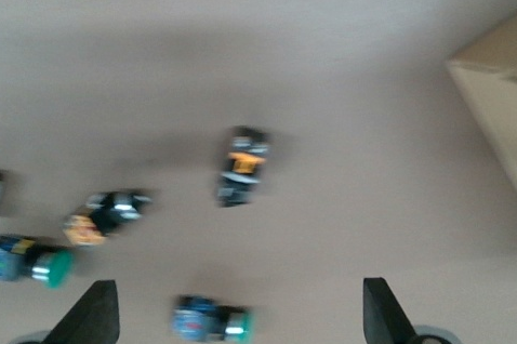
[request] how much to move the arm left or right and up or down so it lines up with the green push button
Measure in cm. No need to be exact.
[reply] Left: 4 centimetres / down: 16 centimetres.
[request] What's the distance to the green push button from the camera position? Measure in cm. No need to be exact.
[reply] 43 centimetres.
